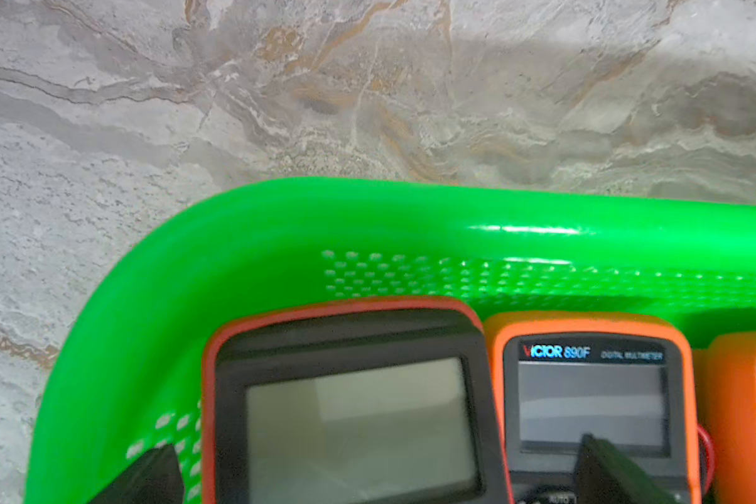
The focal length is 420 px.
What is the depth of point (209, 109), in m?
0.211
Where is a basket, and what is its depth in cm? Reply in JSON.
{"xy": [716, 268], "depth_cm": 12.8}
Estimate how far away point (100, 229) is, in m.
0.200
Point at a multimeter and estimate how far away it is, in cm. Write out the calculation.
Location: (356, 485)
Endpoints: (203, 446), (501, 442)
Apparent span = sqrt((501 - 203)**2 + (446 - 442)**2) = 298 px
Actual span ~ 8.1 cm
Distance from the camera = focal length * actual span / apparent span = 420 * 8.1 / 298 = 11.4 cm
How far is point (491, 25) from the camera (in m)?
0.228
